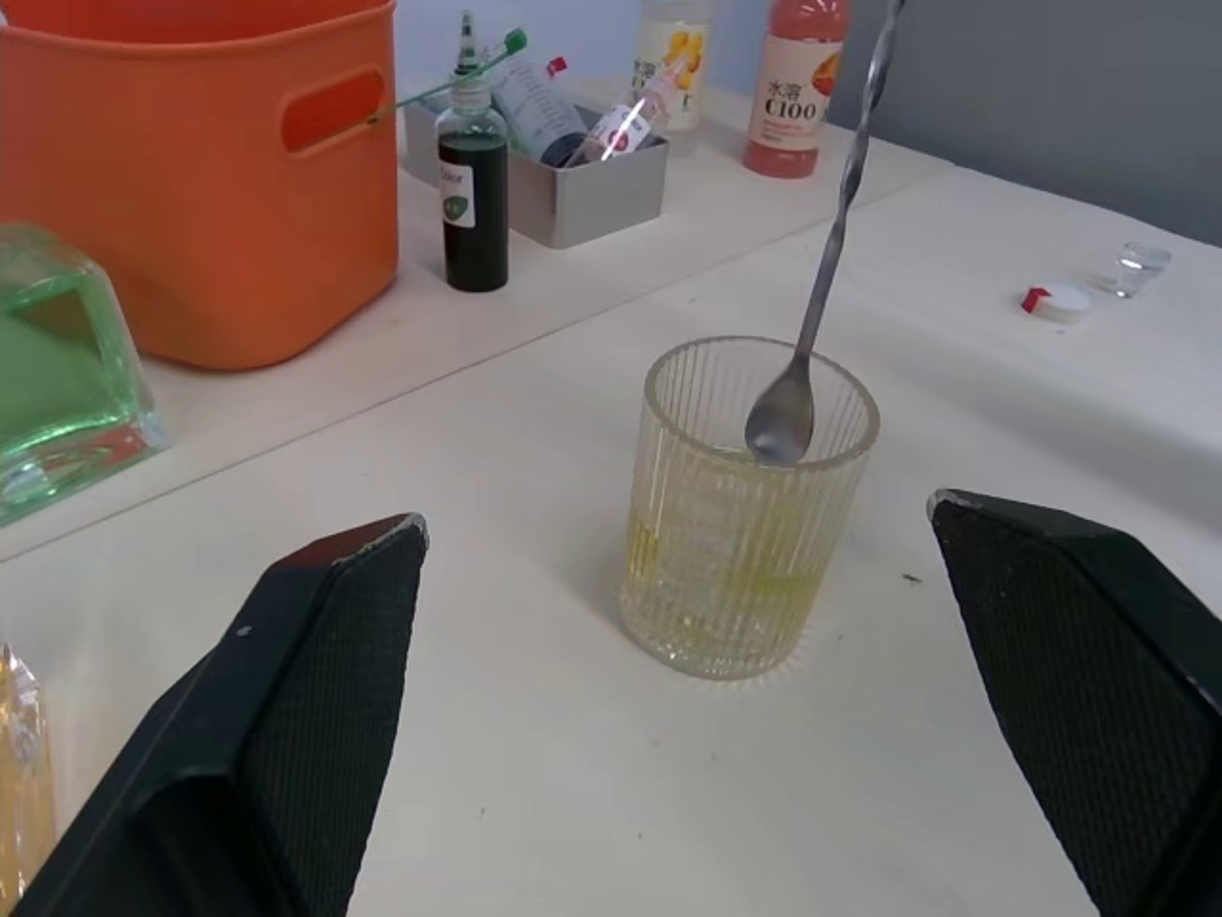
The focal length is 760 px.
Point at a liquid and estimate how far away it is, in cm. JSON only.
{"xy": [478, 249], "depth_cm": 42.8}
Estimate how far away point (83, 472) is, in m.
0.30
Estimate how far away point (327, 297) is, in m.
0.38
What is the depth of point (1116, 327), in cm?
46.9
